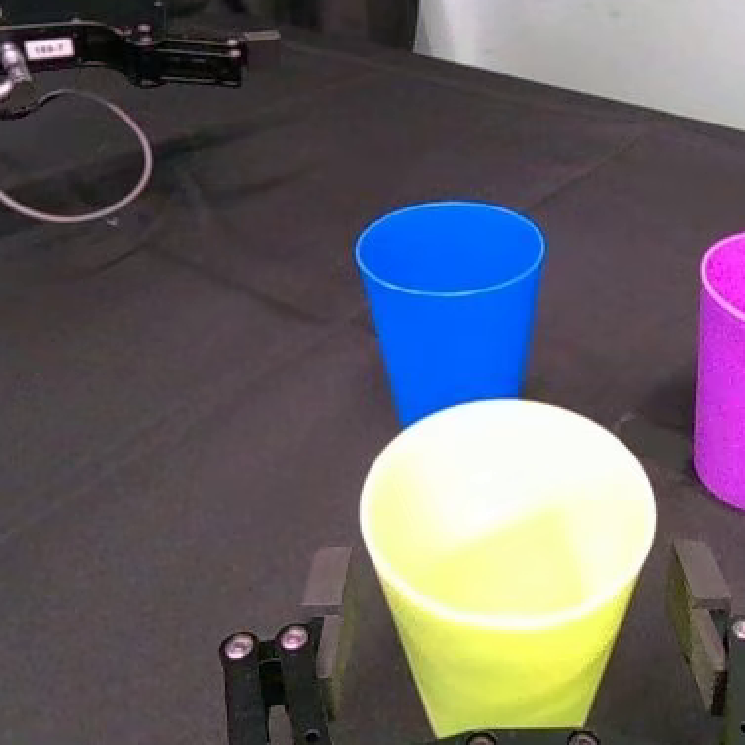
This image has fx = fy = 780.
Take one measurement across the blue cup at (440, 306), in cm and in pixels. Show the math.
Actual size ≈ 5.9 cm
Endpoints: (371, 325), (539, 280)
Apparent size = √((539 - 371)² + (325 - 280)²) = 174 px
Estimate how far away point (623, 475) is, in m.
0.178
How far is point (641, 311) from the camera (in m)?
0.371
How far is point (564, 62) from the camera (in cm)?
94.4
